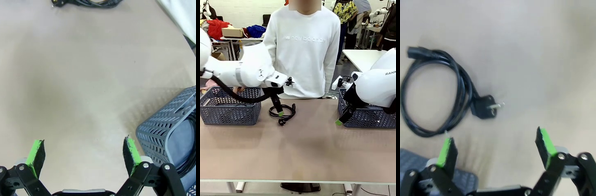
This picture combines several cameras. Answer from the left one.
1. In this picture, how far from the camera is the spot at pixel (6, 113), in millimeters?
261 millimeters, roughly.
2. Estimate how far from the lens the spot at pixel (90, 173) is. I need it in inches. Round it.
Roughly 11 inches.
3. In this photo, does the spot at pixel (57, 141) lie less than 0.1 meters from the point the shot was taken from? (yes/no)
No
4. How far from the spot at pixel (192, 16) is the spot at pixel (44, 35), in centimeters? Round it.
Just about 40 centimeters.
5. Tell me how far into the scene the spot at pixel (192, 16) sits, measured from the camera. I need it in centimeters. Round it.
About 32 centimeters.
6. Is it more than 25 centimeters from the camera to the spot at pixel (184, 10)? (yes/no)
Yes
